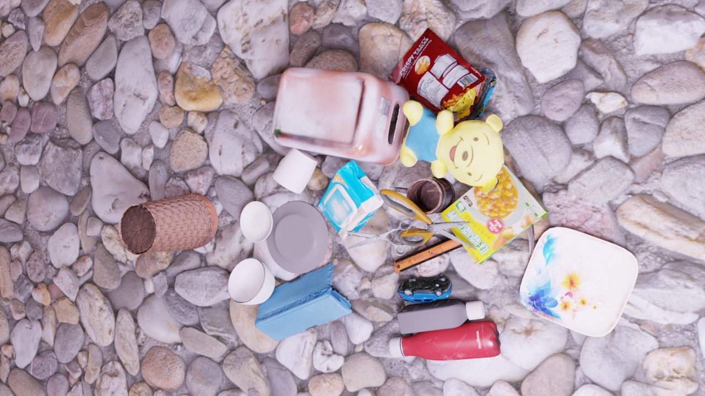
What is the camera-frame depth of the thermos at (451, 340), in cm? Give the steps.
Opposite edges: (389, 348), (499, 337)
Physical size parallel to the image plane ≈ 23.6 cm
Apparent size = √((499 − 389)² + (348 − 337)²) = 111 px
Focal length ≈ 510 px
Depth = focal length × physical size ÷ apparent size = 510 × 23.6 ÷ 111 = 108.4 cm
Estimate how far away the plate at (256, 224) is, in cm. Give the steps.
Opposite edges: (255, 200), (255, 243)
Physical size parallel to the image plane ≈ 10.8 cm
Apparent size = 243 − 200 = 43 px
Depth = focal length × physical size ÷ apparent size = 510 × 10.8 ÷ 43 = 128.1 cm
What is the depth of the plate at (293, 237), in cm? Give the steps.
Opposite edges: (297, 201), (297, 274)
Physical size parallel to the image plane ≈ 18.1 cm
Apparent size = 274 − 201 = 73 px
Depth = focal length × physical size ÷ apparent size = 510 × 18.1 ÷ 73 = 126.5 cm
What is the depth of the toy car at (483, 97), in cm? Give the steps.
Opposite edges: (490, 70), (476, 119)
Physical size parallel to the image plane ≈ 10.7 cm
Apparent size = √((490 − 476)² + (119 − 70)²) = 51 px
Depth = focal length × physical size ÷ apparent size = 510 × 10.7 ÷ 51 = 107.0 cm
